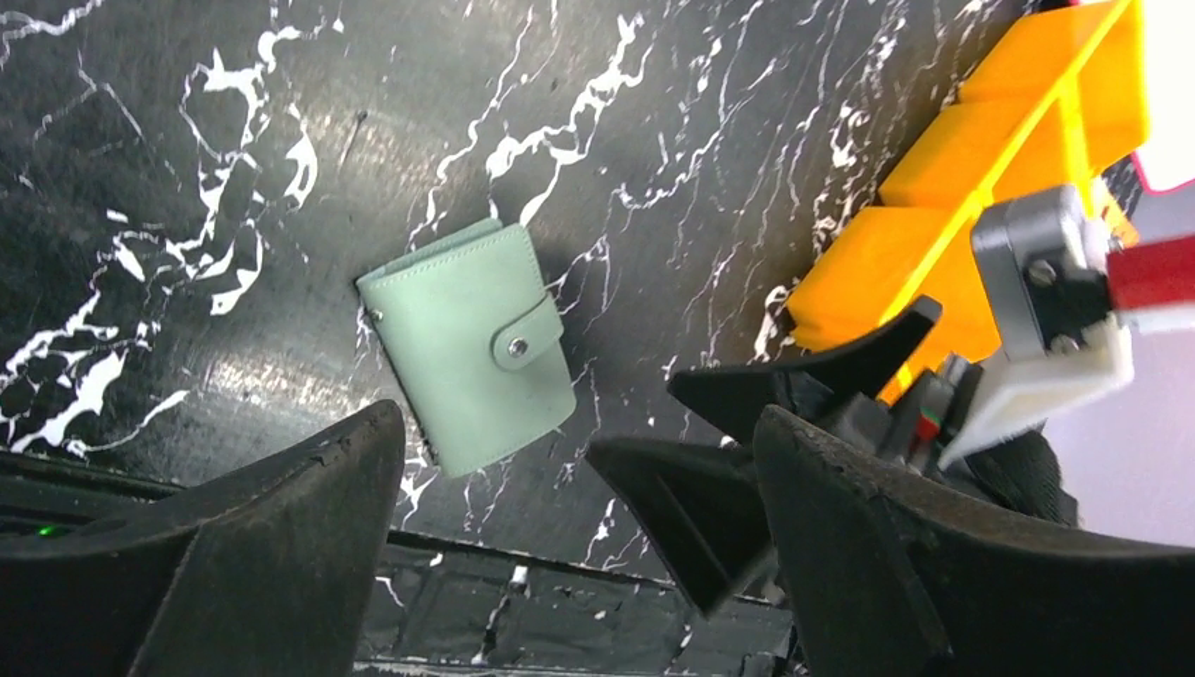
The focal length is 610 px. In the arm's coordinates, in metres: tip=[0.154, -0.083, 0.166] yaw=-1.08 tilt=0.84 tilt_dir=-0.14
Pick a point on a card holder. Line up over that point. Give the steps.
Card holder: pixel (458, 299)
Going straight down, the gripper lands at: (404, 324)
Offset right in the picture ≈ 0.024 m
Offset up in the picture ≈ 0.009 m
Picture right, in the arm's axes = (cos(yaw), sin(yaw)) = (cos(-1.08), sin(-1.08)) = (0.471, -0.882)
Picture up, in the arm's axes = (-sin(yaw), cos(yaw)) = (0.882, 0.471)
Move = offset right × picture right + offset up × picture up = 0.024 × (0.471, -0.882) + 0.009 × (0.882, 0.471) = (0.019, -0.017) m
Target = tip + move = (0.154, -0.083) + (0.019, -0.017) = (0.173, -0.100) m
Distance to move = √(0.019² + (-0.017)²) = 0.025 m
Lined up before the move (within 0.02 m)? 0.025 ≥ 0.02, so no
